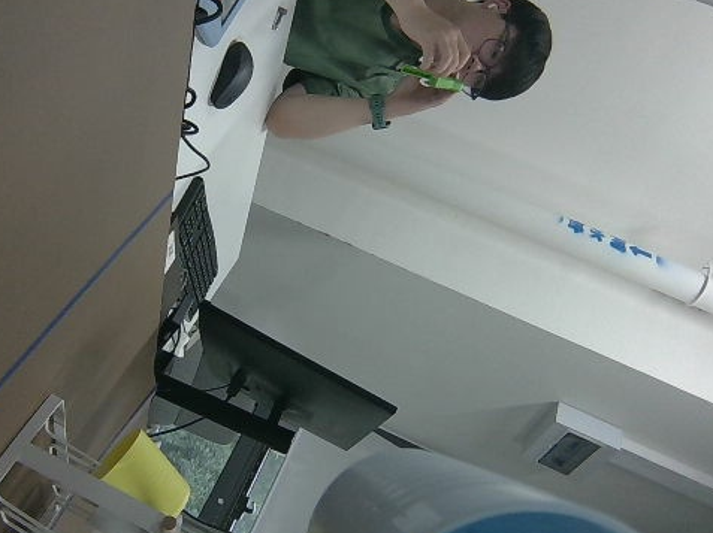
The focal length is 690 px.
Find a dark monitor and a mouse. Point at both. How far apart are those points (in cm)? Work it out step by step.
Dark monitor: at (311, 399), depth ~ 109.8 cm
Mouse: at (233, 75), depth ~ 107.1 cm
Difference across the image ~ 51.9 cm
Depth difference = 109.8 - 107.1 = 2.7 cm
Total distance = sqrt(difference across the image**2 + depth difference**2) = sqrt(51.9**2 + 2.7**2) = 52.0 cm
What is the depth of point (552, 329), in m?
2.310
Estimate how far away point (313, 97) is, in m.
1.460
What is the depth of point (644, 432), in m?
2.443
